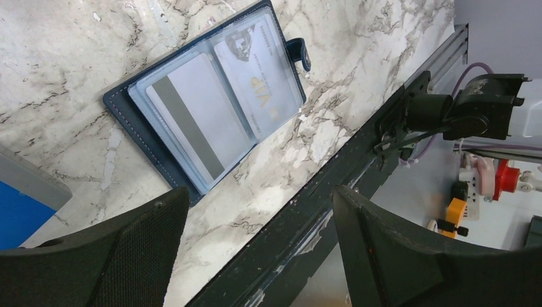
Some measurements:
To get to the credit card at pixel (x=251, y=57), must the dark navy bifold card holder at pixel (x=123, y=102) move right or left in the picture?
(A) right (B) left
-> A
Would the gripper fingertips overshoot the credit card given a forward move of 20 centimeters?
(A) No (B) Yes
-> B
